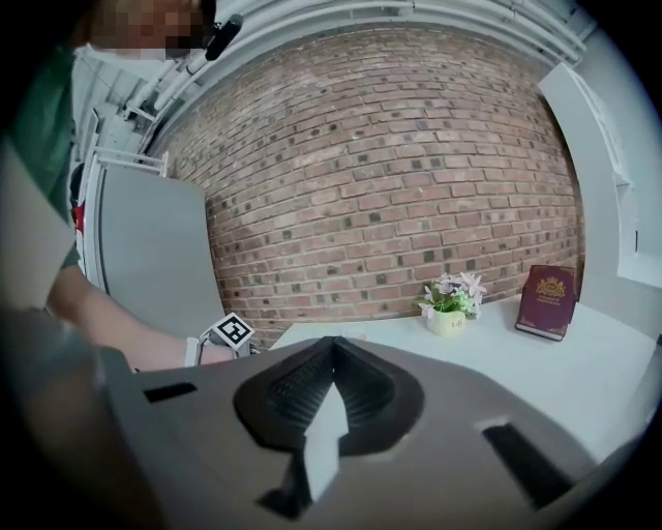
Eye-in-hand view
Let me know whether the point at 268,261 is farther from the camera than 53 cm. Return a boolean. True
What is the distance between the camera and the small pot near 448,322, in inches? 15.3 in
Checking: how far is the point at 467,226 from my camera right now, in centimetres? 48.6 cm
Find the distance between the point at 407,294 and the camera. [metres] 0.569 m
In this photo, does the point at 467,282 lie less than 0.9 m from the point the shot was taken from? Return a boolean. True
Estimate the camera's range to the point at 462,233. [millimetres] 493 mm
